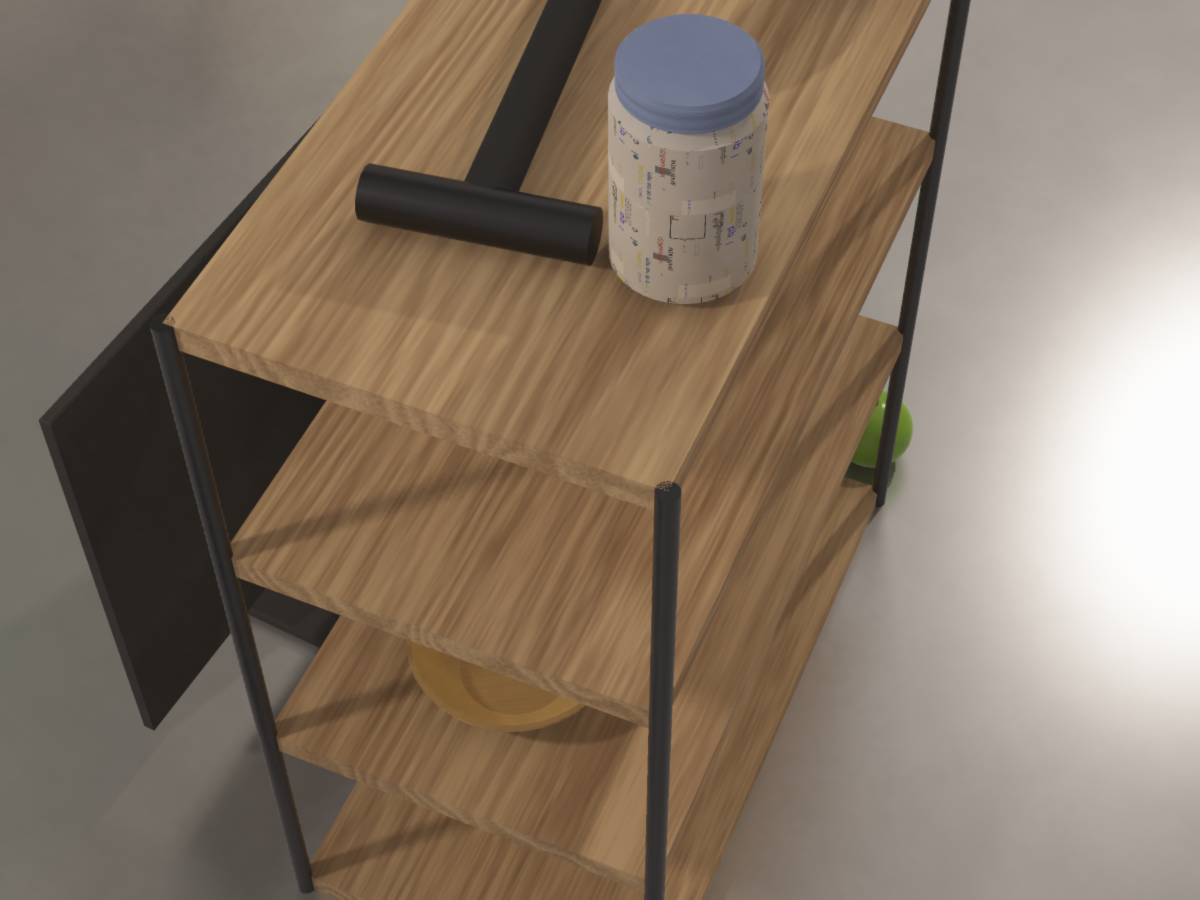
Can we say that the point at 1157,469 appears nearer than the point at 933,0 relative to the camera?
Yes

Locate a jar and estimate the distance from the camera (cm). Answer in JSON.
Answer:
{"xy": [686, 158], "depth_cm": 82.5}

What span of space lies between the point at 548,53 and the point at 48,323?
0.788 m

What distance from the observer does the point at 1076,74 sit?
1.816m

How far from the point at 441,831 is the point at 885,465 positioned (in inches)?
16.52

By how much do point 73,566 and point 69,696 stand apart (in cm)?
11.3

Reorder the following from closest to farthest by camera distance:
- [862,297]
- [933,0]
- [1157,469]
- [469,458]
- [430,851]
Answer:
1. [469,458]
2. [862,297]
3. [430,851]
4. [1157,469]
5. [933,0]

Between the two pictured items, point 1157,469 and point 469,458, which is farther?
point 1157,469

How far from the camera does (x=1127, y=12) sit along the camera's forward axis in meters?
1.871

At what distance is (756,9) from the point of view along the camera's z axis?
40.57 inches

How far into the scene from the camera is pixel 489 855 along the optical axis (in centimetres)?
131.2

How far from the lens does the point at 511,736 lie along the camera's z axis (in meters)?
1.166

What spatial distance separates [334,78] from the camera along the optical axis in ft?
5.966

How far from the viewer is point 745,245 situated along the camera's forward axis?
0.882m

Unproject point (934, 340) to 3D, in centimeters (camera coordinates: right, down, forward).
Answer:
(26.8, -8.8, 161.5)

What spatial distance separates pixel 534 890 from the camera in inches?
51.02

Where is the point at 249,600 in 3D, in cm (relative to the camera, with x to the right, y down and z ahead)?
(-23.6, 10.1, 135.8)

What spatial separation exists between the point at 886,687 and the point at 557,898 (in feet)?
0.929
